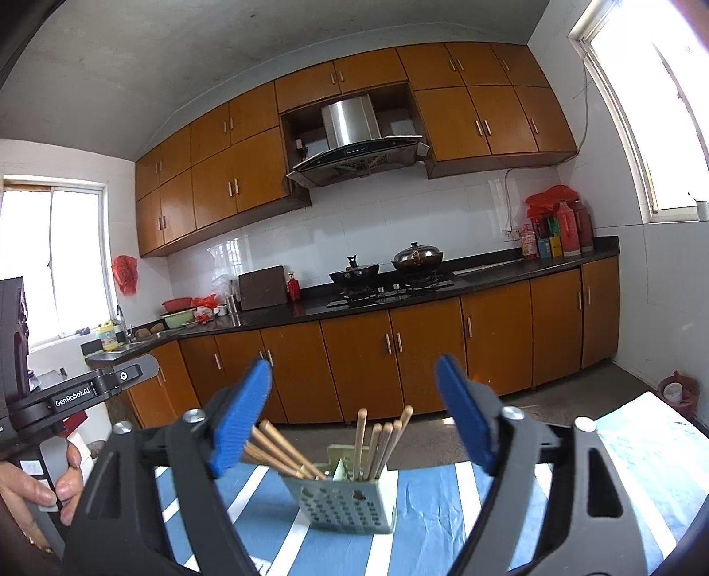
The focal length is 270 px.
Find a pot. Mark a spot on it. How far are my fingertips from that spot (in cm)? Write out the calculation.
Where the fingertips would meet: at (356, 363), depth ≈ 12.9 cm
Pot: at (417, 258), depth ≈ 152.2 cm
Ahead = object depth - fingertip depth = 152.2 - 12.9 = 139.3 cm
Right of the fingertips ≈ 35.7 cm
Down from the fingertips ≈ -20.0 cm
Distance = √(ahead² + right² + down²) = √(139.3² + 35.7² + (-20.0)²) = 145.2 cm
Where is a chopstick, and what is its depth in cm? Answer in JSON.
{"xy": [363, 425], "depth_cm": 21.5}
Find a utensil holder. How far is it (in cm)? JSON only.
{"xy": [340, 504], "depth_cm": 27.3}
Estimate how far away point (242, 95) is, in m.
1.580
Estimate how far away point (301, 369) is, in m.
1.532
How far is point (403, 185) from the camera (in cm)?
185.9
